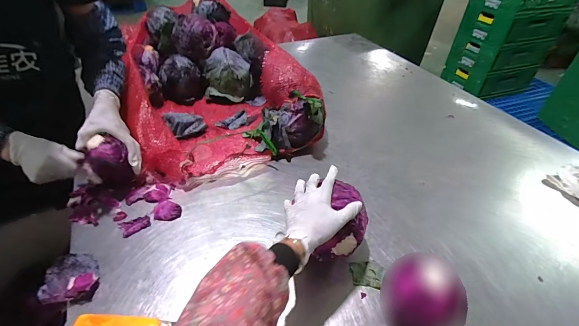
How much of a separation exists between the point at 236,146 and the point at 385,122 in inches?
19.24

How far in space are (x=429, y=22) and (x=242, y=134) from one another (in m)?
2.013

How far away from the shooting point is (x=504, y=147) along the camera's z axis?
35.80 inches

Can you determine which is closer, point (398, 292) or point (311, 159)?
point (398, 292)

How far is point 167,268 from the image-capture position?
570 millimetres

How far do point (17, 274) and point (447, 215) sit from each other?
114.0cm

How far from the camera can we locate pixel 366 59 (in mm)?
1313

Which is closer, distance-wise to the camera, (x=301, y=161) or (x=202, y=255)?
(x=202, y=255)

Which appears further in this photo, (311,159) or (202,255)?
(311,159)

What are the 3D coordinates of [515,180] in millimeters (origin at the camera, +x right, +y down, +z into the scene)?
(583, 46, 784)

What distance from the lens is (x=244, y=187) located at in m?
0.733

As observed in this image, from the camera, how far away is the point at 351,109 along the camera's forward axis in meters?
1.020

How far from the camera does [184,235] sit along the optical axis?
2.034 ft

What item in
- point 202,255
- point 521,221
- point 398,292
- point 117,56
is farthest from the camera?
point 117,56

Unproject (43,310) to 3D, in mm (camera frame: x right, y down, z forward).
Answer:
(-563, 337, 716)

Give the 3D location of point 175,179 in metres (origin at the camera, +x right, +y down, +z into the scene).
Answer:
(-0.275, 0.040, 0.743)

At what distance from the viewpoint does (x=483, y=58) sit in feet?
7.024

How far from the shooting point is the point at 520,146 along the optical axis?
907 mm

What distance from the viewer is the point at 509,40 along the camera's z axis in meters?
2.036

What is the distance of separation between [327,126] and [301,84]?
0.619 feet

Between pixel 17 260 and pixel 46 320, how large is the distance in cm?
24.7

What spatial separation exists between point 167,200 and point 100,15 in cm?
48.3

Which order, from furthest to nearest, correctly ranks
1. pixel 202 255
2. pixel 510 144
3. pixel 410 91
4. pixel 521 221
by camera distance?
pixel 410 91 > pixel 510 144 > pixel 521 221 > pixel 202 255
